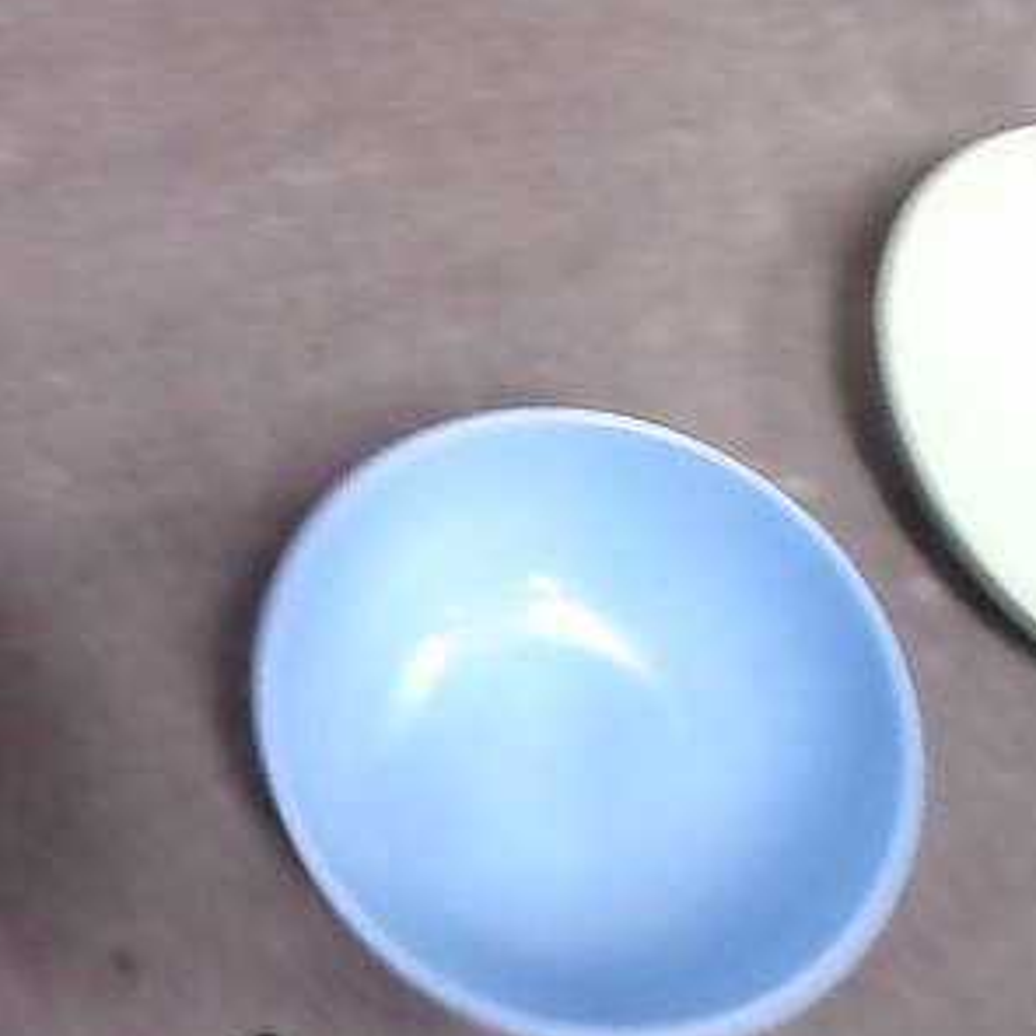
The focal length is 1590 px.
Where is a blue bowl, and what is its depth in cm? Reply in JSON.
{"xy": [589, 715], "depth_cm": 36.6}
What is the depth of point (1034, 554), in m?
0.436
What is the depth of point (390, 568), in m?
0.338
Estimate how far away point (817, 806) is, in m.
0.355
